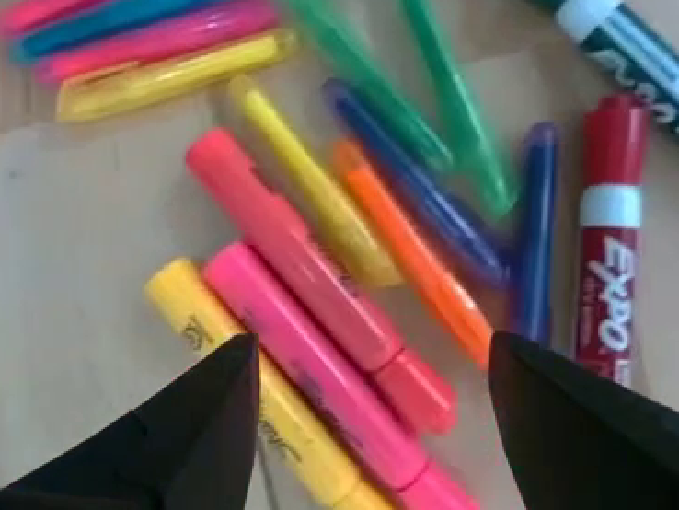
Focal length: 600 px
> To put a marker next to the orange marker at (440,291) on the side nearest the red marker at (617,122), should it go on the left or right of the orange marker at (440,291) in the photo?
right
> Printed on a clear overhead transparency and flipped over, which side of the orange marker at (440,291) would the red marker at (617,122) show up on, right or left?
left
